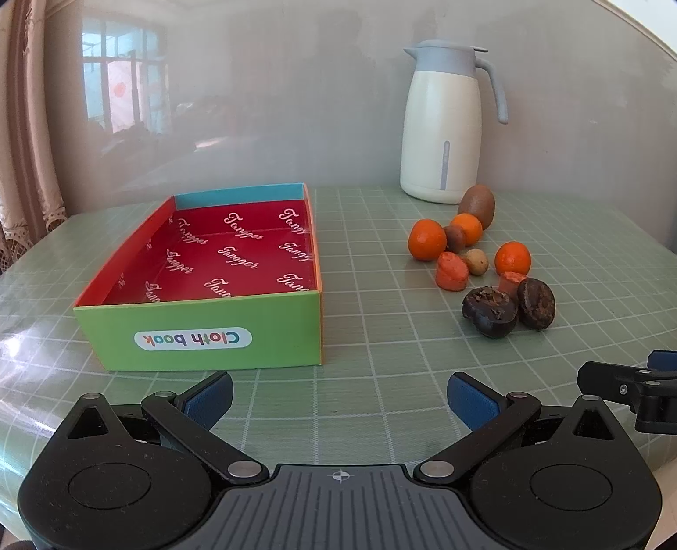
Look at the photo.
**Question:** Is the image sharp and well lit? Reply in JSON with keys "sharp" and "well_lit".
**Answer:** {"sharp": true, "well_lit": true}

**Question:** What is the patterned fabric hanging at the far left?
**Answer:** A curtain

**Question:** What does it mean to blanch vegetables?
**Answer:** Boil briefly, then cool in ice water

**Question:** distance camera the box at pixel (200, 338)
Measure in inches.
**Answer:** ~7.1 inches.

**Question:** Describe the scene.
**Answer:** A robot gripper faces a table with a pale green checked covering. An open box with a red interior sits on the left, and a cluster of fruit and other small food-like items lies on the right. A pitcher stands behind them near a shiny grey wall, with a curtain at the left edge.

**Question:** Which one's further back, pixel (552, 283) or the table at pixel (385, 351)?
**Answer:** Pixel (552, 283).

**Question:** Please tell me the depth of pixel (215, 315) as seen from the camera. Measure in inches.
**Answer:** ~6.8 inches.

